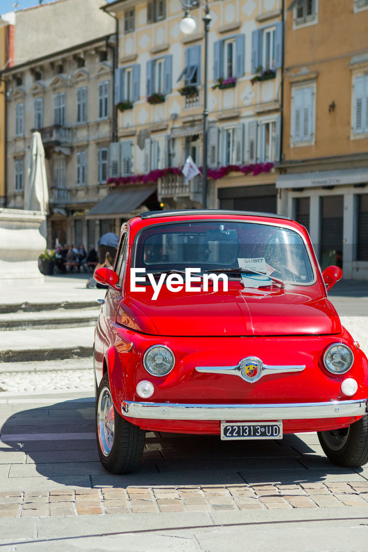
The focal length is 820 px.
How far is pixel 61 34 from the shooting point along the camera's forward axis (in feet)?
177

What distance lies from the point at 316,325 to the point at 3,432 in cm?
284

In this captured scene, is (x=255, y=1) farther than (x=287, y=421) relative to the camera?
Yes

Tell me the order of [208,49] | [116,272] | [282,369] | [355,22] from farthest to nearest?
[208,49], [355,22], [116,272], [282,369]

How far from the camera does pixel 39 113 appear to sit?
50859 millimetres

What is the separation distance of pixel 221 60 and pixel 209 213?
32346mm

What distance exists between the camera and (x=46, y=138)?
4861 cm

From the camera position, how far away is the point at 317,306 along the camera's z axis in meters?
5.55

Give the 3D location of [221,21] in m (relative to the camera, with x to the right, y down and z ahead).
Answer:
(1.70, -11.43, 37.08)

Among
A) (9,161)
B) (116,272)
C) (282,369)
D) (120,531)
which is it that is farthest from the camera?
(9,161)

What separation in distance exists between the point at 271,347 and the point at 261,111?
102ft

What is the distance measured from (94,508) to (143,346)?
1.00 metres

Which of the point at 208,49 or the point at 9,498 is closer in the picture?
the point at 9,498

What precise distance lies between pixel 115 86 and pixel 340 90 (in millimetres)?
15377

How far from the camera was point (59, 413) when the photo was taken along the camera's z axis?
24.4 feet

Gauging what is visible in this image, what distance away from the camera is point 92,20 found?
5406 cm

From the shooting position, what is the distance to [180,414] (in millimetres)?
4922

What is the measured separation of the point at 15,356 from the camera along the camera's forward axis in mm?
10122

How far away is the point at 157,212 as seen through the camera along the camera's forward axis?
652 cm

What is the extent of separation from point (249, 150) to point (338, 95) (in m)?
5.19

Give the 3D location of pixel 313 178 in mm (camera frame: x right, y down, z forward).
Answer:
(5098, -3831, 32441)

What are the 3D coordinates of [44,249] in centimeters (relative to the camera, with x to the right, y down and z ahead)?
(-305, -58, 1790)

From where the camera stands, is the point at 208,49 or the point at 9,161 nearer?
the point at 208,49
